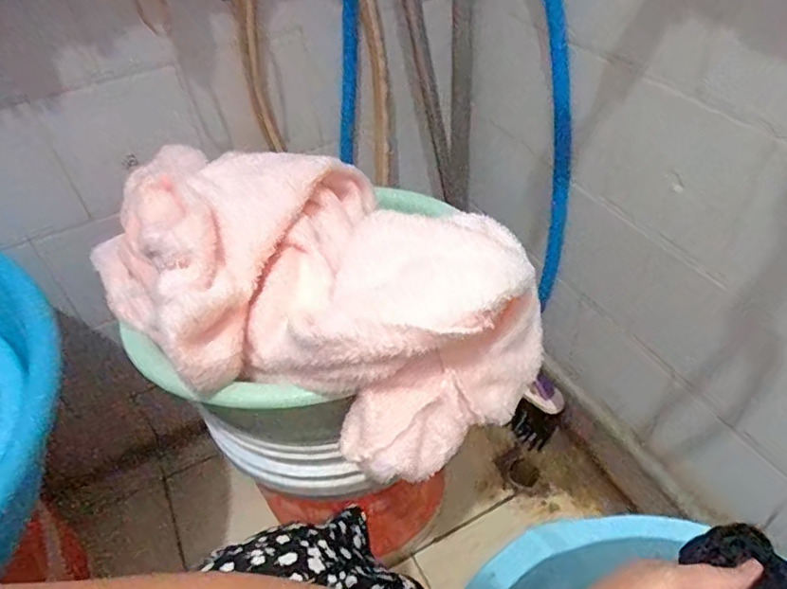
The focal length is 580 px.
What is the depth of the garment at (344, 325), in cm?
47.6
